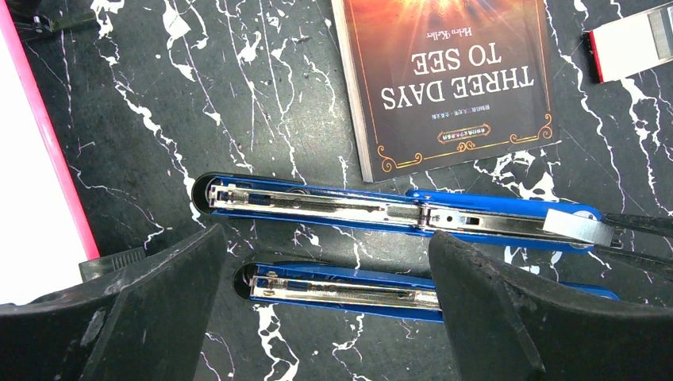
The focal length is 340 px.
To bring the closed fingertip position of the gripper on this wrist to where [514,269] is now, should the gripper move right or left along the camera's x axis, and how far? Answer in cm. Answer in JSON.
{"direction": "right", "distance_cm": 5.5}

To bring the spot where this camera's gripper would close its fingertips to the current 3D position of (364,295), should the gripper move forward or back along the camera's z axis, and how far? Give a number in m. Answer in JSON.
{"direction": "forward", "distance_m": 0.068}

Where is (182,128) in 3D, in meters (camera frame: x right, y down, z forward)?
(-0.096, -0.042, 0.221)

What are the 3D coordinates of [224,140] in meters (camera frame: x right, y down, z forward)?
(-0.069, -0.035, 0.224)

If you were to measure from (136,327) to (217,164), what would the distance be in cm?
15.4

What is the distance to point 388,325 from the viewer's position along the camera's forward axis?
24.9 cm

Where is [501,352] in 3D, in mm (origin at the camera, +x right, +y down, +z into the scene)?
(43, 40, 86)

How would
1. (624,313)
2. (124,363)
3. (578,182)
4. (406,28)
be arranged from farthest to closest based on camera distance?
(578,182)
(406,28)
(124,363)
(624,313)

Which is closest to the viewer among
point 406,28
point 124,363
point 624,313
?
point 624,313

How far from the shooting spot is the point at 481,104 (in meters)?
0.231

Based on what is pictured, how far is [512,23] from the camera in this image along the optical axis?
22.9cm

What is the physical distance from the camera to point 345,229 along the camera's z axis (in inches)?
9.40

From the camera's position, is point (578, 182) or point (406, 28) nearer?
point (406, 28)

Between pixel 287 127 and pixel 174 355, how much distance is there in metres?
0.157

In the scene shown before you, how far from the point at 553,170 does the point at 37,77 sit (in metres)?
0.352

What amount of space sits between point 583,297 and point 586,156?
0.751ft

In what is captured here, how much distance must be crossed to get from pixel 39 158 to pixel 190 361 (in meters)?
0.135

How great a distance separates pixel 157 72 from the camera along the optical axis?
0.709ft

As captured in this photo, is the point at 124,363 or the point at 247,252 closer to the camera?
the point at 124,363

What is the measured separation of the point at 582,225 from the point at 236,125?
8.26 inches

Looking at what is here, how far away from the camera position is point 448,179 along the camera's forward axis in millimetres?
244

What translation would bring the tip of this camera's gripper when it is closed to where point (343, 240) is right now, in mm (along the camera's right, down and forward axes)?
(11, 14, 90)

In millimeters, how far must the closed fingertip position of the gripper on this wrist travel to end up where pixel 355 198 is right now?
67

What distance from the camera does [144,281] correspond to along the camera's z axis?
0.087 metres

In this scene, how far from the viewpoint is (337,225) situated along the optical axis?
237mm

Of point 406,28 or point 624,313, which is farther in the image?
point 406,28

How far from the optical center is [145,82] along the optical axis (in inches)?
8.50
